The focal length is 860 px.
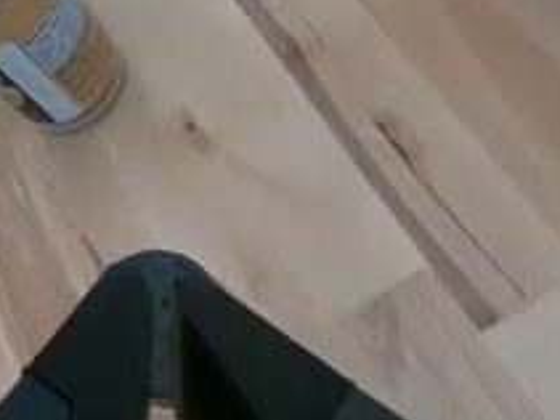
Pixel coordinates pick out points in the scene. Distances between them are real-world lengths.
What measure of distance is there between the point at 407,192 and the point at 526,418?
9.5 centimetres

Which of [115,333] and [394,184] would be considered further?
[394,184]

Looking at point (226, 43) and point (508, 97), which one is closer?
point (508, 97)

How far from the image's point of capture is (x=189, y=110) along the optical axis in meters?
0.406

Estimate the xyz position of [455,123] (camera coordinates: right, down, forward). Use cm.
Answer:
(6.9, -3.6, 37.7)

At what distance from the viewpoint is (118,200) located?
39.7cm

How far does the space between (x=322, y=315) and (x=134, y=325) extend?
27.8cm

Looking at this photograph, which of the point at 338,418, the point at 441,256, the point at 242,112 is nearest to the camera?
the point at 338,418

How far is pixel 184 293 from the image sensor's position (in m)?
0.100

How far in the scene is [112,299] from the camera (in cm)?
9.4

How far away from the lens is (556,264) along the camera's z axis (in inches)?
13.80

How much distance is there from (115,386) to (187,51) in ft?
1.172

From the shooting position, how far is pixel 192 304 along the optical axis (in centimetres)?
9.6

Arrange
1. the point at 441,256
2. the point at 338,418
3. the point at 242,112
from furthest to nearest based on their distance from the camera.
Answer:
the point at 242,112, the point at 441,256, the point at 338,418

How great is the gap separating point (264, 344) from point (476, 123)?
11.95 inches

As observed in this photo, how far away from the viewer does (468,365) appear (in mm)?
344

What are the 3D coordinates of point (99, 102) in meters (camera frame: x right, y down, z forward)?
(-0.086, -0.051, 0.405)

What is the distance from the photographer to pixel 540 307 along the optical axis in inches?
13.65

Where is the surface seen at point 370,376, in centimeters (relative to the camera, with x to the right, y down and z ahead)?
(3.2, 6.3, 35.0)

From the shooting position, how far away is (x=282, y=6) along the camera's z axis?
0.414 meters

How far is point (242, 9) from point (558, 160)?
6.09 inches
